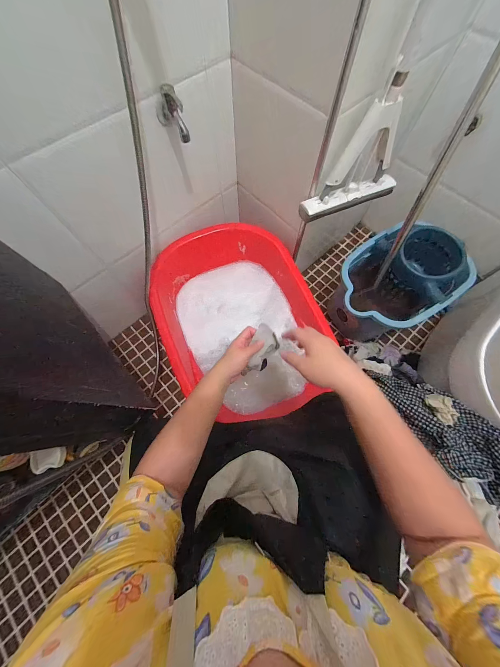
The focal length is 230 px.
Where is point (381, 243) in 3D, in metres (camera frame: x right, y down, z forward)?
(0.417, -0.284, 0.730)

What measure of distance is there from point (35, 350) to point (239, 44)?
0.759m

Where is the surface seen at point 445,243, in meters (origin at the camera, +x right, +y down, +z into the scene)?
(0.592, -0.272, 0.695)

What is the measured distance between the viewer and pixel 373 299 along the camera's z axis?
0.853 m

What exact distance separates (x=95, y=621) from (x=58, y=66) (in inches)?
53.11

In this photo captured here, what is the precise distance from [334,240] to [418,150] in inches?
15.86

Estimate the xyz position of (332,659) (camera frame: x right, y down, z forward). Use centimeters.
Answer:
(6.2, 24.7, 17.4)

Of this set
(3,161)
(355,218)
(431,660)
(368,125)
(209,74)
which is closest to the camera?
(431,660)

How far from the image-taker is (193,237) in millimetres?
821

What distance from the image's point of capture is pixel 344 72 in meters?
0.392

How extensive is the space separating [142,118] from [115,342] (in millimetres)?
736

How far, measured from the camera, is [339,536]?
36.2 centimetres

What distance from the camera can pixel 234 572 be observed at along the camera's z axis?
0.218 metres

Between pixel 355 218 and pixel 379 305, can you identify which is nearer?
pixel 379 305

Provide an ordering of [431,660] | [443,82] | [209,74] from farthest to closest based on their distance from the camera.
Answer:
[443,82], [209,74], [431,660]

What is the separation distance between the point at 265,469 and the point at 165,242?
0.719 meters

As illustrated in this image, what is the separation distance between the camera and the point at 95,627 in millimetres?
156

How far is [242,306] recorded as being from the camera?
85.0cm

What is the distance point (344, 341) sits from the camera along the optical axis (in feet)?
2.972

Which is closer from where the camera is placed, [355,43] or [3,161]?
[355,43]

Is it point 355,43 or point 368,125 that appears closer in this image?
point 355,43

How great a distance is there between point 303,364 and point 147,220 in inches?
19.55

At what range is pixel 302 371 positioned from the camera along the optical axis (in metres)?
0.339
